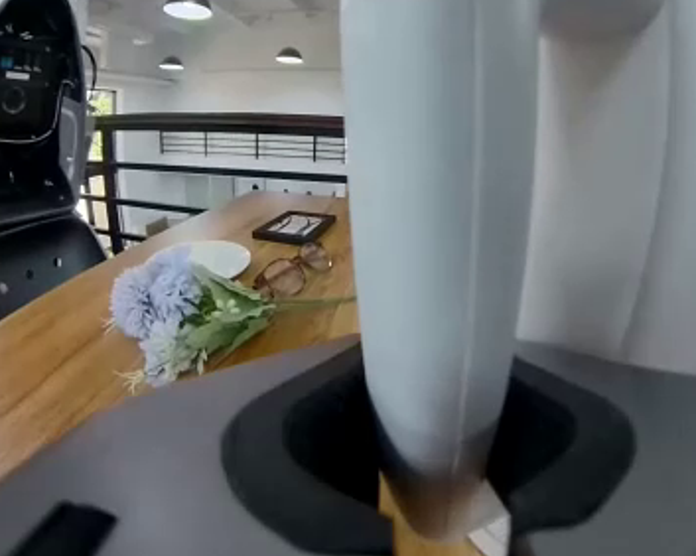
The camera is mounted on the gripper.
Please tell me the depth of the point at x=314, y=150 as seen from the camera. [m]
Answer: Around 6.710 meters.
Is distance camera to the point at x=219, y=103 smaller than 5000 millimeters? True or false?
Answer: False
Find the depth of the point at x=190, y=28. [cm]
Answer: Somewhere near 531.2 centimeters.
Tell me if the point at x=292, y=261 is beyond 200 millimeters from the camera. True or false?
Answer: True
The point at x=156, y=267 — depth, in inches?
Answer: About 10.6 inches from the camera.
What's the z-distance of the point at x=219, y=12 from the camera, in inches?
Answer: Looks like 180.4 inches.
